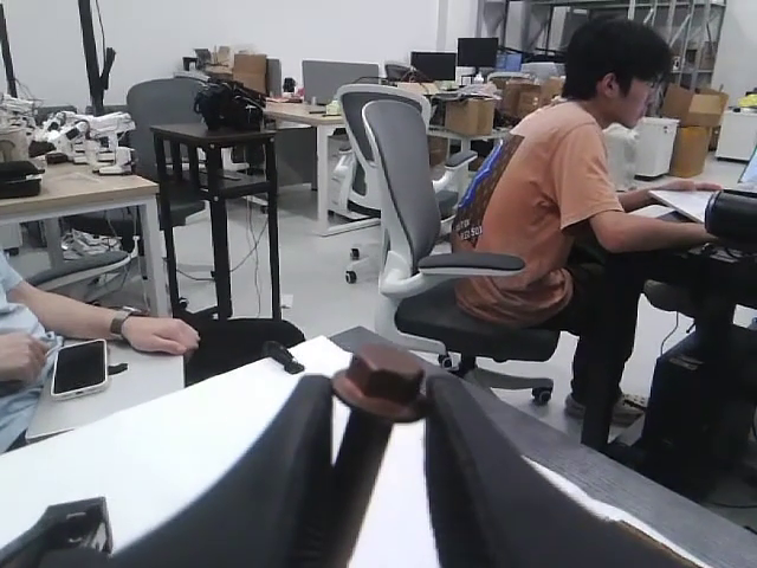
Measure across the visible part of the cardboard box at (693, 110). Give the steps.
Physical span ≈ 30.3 cm
Edge pixels: (691, 126), (696, 93)
Apparent span = sqrt((696 - 691)^2 + (126 - 93)^2) = 33 px
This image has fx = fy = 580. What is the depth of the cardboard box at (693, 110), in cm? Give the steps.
Depth = focal length * physical span / apparent span = 580 * 30.3 / 33 = 532.5 cm
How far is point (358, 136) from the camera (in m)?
2.546
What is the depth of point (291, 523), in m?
0.069
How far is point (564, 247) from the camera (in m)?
1.462
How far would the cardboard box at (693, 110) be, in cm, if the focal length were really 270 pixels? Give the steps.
Depth = focal length * physical span / apparent span = 270 * 30.3 / 33 = 247.9 cm
